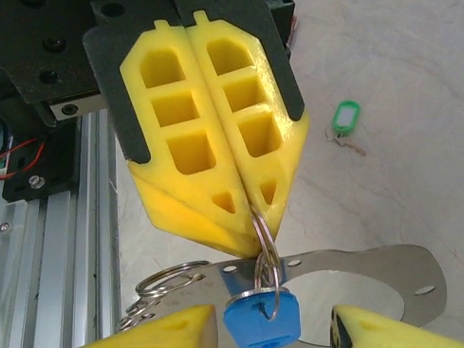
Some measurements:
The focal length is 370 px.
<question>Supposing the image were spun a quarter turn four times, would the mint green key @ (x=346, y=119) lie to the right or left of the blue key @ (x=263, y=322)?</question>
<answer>right</answer>
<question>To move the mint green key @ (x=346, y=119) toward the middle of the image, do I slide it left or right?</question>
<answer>left</answer>
